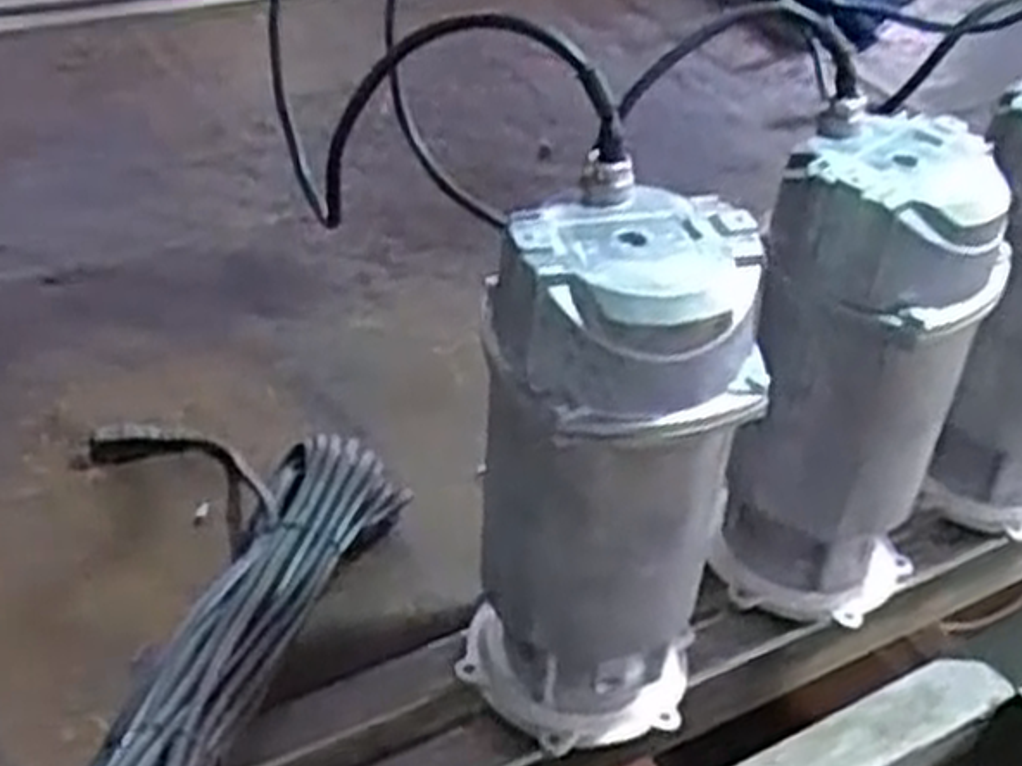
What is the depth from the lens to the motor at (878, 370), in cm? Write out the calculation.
Edges: (905, 112), (812, 623)
Real size across the view ≈ 31.0 cm
Size in the image = √((905 − 812)² + (623 − 112)²) = 519 px
Focal length ≈ 1370 px
Distance = focal length × real size / size in the image = 1370 × 31.0 / 519 = 81.8 cm
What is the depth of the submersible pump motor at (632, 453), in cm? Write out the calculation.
Edges: (625, 163), (586, 750)
Real size across the view ≈ 31.3 cm
Size in the image = √((625 − 586)² + (750 − 163)²) = 588 px
Distance = focal length × real size / size in the image = 1370 × 31.3 / 588 = 72.9 cm
